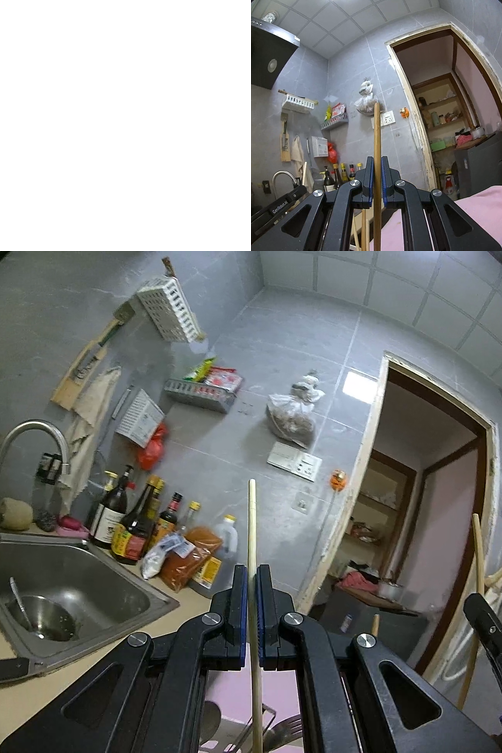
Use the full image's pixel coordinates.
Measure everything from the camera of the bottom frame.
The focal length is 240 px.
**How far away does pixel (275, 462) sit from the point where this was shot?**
Close to 78.2cm.

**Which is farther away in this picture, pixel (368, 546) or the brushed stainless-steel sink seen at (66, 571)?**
Pixel (368, 546) is further away.

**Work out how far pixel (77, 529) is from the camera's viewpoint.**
I'd estimate 56.0cm.

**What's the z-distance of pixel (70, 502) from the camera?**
About 50.5cm from the camera.

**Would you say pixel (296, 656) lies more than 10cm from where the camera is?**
no

